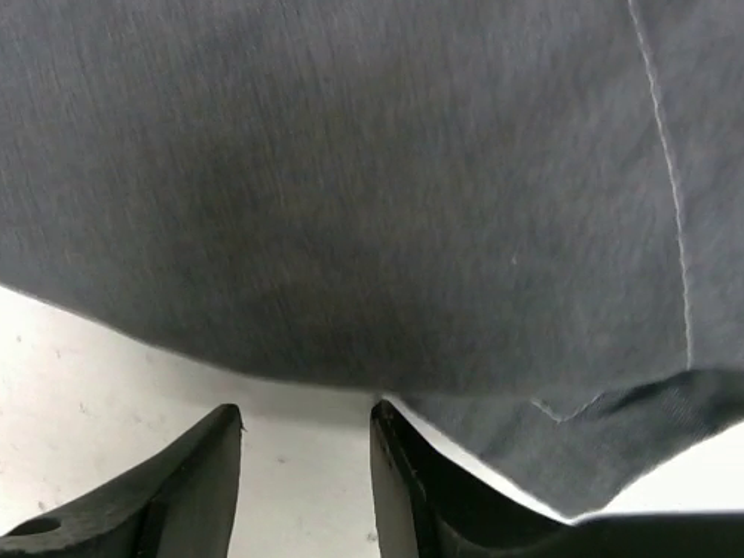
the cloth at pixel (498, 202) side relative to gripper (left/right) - Right.
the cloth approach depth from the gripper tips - 1.8 cm.
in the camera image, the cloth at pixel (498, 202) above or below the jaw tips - Above.
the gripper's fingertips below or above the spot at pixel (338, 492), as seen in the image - Above.
